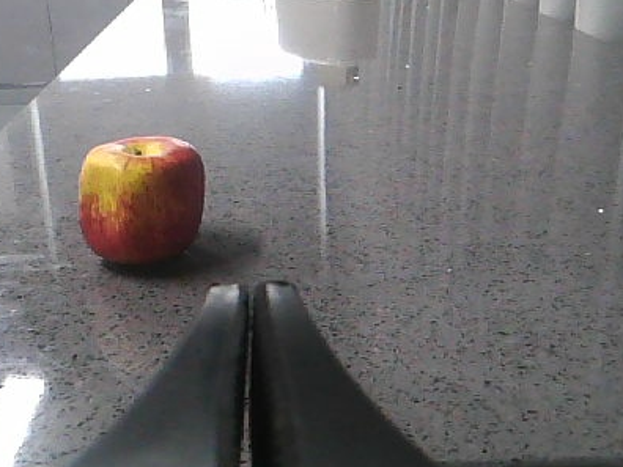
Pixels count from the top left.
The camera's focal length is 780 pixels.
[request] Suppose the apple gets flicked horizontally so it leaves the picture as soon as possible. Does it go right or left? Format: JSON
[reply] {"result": "left"}
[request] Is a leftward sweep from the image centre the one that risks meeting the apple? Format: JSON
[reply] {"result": "yes"}
